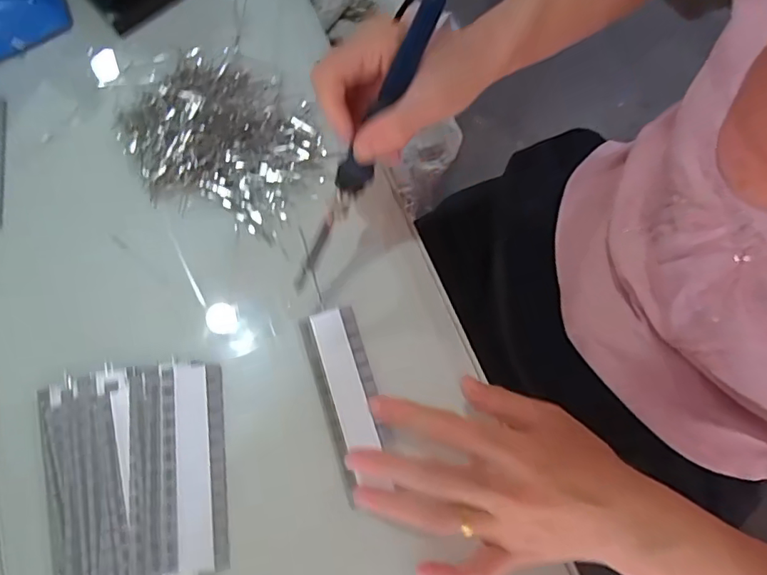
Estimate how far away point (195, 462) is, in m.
0.33
